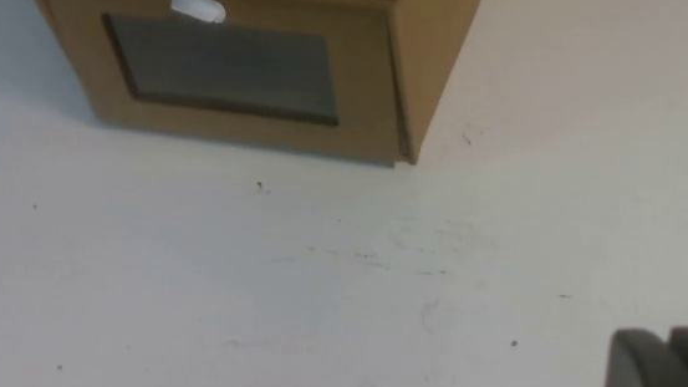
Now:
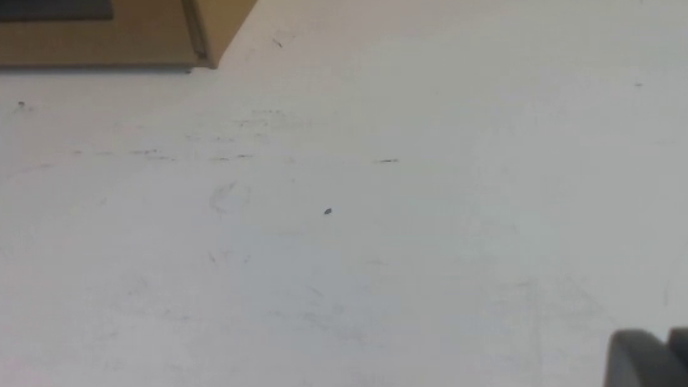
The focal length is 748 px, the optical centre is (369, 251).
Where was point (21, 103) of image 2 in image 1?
[260, 184]
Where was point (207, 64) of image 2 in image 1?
[408, 161]
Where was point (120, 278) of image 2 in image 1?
[356, 386]
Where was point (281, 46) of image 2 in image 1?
[471, 144]
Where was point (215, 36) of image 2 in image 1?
[418, 137]
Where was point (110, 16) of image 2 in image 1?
[336, 122]
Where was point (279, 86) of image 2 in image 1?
[470, 193]
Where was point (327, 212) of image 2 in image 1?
[513, 343]
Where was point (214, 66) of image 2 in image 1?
[414, 162]
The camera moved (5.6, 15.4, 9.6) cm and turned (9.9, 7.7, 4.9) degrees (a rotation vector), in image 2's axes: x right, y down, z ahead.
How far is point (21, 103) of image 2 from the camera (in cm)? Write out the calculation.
Same point in image 1: (260, 184)
Lens distortion: small
Without the rotation = (260, 184) rotated by (-9.9, -7.7, -4.9) degrees = (154, 328)
Disparity in y = 328 - 103 = 225 px
Pixels from centre = 328 - 251 = 77 px
Depth = (focal length * move down - pixels from centre * move ahead) / disparity = (748 * 15.4 - 77 * 9.6) / 225 = (11519.2 - 739.2) / 225 = 10780 / 225 = 47.9 cm
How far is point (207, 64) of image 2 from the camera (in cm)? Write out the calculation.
Same point in image 1: (408, 161)
Lens distortion: small
Without the rotation = (408, 161) rotated by (-9.9, -7.7, -4.9) degrees = (305, 292)
Disparity in y = 292 - 64 = 228 px
Pixels from centre = 292 - 251 = 41 px
Depth = (focal length * move down - pixels from centre * move ahead) / disparity = (748 * 15.4 - 41 * 9.6) / 228 = (11519.2 - 393.6) / 228 = 11125.6 / 228 = 48.8 cm
